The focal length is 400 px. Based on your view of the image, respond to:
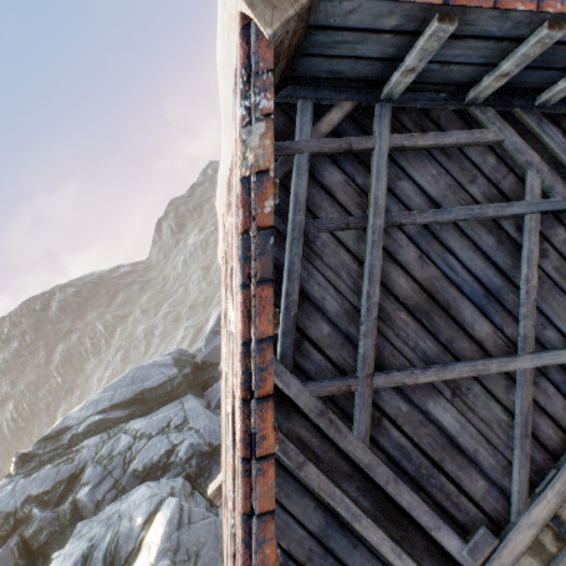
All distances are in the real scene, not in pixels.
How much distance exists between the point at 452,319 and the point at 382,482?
0.99m

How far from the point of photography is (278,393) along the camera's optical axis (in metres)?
2.14

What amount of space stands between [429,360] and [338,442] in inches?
27.5

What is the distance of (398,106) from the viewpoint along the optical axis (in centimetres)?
240

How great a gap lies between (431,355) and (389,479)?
0.72 meters

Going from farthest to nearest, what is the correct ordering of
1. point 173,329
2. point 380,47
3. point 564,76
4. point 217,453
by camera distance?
point 173,329
point 217,453
point 564,76
point 380,47

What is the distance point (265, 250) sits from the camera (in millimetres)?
1525

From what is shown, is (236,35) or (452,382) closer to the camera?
(236,35)

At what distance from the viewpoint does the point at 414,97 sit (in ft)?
7.82

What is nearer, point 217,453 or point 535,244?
point 535,244

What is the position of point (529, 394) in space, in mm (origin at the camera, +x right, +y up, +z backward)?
(1414, -650, -2356)

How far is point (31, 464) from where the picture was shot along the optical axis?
1836 centimetres

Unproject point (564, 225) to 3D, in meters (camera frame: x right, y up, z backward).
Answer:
(1.69, 0.34, -2.52)

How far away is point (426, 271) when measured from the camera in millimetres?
2346

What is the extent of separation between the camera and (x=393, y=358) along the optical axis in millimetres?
2269

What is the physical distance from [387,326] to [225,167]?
197cm

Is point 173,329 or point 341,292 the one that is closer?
point 341,292

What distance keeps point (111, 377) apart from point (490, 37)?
246 feet

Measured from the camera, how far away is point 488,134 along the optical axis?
96.2 inches

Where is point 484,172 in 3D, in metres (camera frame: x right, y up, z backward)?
(1.19, 0.65, -2.46)

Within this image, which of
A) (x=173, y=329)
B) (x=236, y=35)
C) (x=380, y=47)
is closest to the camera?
(x=236, y=35)

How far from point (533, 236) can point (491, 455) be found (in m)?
1.30

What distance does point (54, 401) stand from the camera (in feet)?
246
